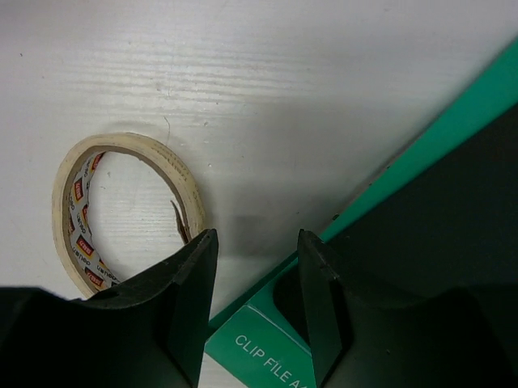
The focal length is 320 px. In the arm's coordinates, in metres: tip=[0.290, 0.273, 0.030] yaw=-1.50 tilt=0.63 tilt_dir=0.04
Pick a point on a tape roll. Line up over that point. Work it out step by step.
Tape roll: at (82, 260)
Going straight down, the gripper lands at: (256, 219)
Error right in the picture ≈ -0.093 m
Error up in the picture ≈ -0.017 m
Picture right, in the arm's axes = (cos(yaw), sin(yaw)) = (cos(-1.50), sin(-1.50)) = (0.071, -0.997)
Picture up, in the arm's axes = (-sin(yaw), cos(yaw)) = (0.997, 0.071)
Move = error right × picture right + error up × picture up = -0.093 × (0.071, -0.997) + (-0.017) × (0.997, 0.071) = (-0.024, 0.092) m
Target = tip + move = (0.290, 0.273) + (-0.024, 0.092) = (0.266, 0.365) m
Distance to move = √((-0.024)² + 0.092²) = 0.095 m
Lined up already (within 0.02 m)? 0.095 ≥ 0.02, so no
